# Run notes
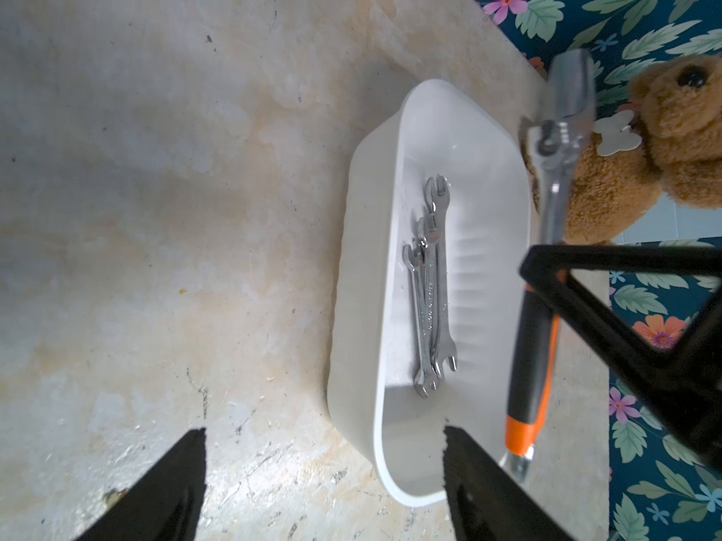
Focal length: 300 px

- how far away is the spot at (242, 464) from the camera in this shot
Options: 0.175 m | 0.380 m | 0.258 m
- 0.175 m
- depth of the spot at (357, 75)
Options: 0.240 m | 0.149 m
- 0.240 m
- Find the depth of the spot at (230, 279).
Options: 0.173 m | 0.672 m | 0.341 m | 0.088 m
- 0.173 m
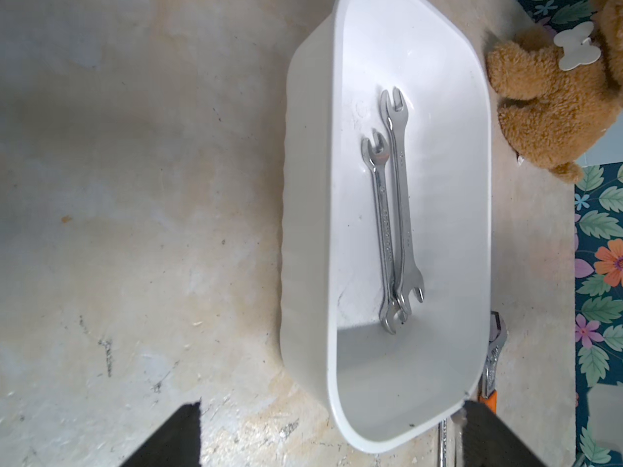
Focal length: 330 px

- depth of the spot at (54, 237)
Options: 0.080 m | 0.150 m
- 0.150 m
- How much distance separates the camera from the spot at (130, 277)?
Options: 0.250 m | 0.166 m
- 0.166 m
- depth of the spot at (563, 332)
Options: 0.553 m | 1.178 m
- 0.553 m
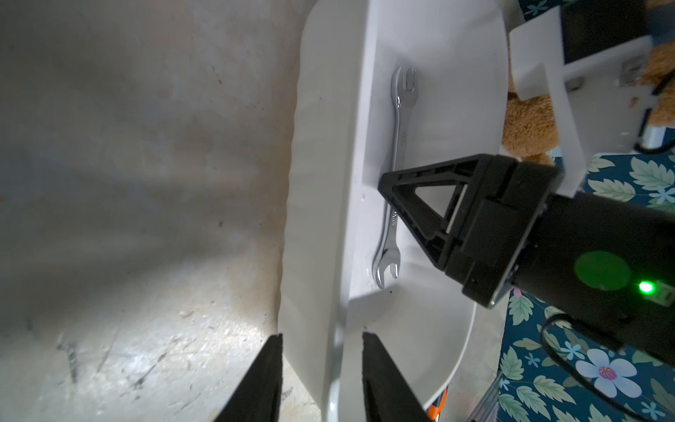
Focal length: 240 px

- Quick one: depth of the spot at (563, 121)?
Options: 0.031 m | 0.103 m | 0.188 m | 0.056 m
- 0.103 m
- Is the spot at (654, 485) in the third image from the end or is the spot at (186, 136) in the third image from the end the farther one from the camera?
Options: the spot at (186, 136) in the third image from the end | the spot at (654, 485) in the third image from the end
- the spot at (654, 485) in the third image from the end
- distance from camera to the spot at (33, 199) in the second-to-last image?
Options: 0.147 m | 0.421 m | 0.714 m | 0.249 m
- 0.147 m
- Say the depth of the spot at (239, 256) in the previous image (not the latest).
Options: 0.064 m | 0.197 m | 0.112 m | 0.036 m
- 0.197 m
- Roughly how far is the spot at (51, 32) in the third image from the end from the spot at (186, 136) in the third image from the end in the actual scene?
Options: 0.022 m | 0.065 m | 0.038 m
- 0.065 m
